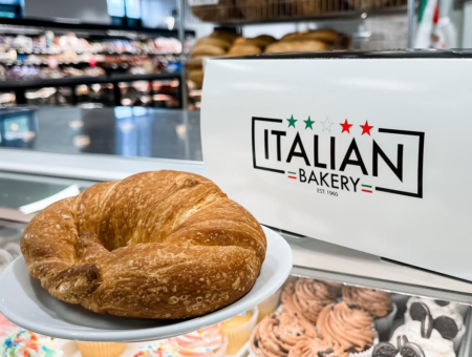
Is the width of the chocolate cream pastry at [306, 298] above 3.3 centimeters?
Yes.
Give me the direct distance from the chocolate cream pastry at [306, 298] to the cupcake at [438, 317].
14.0 centimeters.
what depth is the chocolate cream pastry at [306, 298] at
78.5 centimeters.
